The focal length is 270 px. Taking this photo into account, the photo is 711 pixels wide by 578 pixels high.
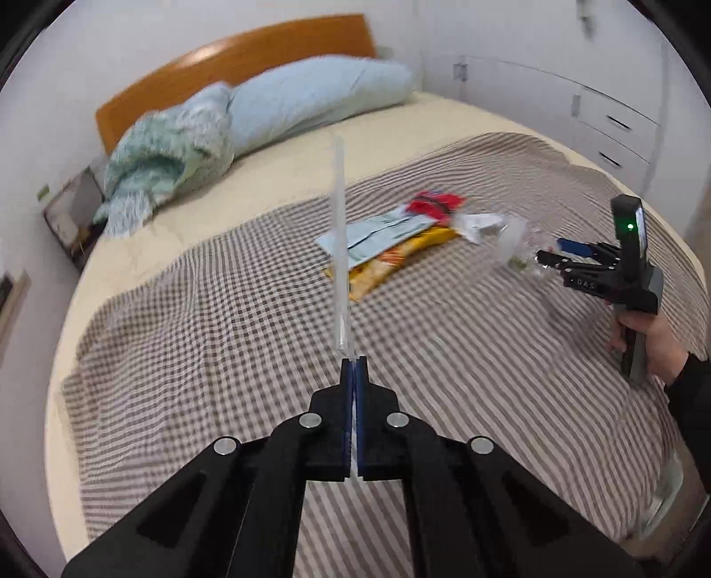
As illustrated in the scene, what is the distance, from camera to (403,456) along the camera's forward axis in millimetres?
68

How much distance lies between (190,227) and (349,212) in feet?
1.31

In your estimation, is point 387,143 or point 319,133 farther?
point 319,133

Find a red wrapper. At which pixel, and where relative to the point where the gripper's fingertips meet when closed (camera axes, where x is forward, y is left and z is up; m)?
(436, 202), offset (0.283, -0.138, 0.193)

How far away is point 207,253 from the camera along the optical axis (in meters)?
0.48

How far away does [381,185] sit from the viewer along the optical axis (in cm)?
53.3

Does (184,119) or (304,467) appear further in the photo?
(184,119)

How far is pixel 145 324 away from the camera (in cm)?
36.6

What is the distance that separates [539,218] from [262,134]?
888 mm

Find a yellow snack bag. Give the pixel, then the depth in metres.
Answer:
[391, 262], 0.374 metres

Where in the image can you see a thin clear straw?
(339, 239)

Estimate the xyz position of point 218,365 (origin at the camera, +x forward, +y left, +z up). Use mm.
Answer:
(305, 164, -82)

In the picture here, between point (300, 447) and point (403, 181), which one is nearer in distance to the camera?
point (300, 447)

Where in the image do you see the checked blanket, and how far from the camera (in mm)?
[222, 320], 355 mm

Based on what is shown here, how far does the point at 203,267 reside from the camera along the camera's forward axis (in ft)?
1.47

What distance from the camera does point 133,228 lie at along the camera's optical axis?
2.114ft

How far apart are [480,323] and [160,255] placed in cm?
65.0

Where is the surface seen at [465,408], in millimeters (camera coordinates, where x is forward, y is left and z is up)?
(247, -116, -111)

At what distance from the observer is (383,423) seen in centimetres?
7.9

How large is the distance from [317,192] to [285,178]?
14.4 centimetres

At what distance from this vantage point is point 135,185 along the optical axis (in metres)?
0.59
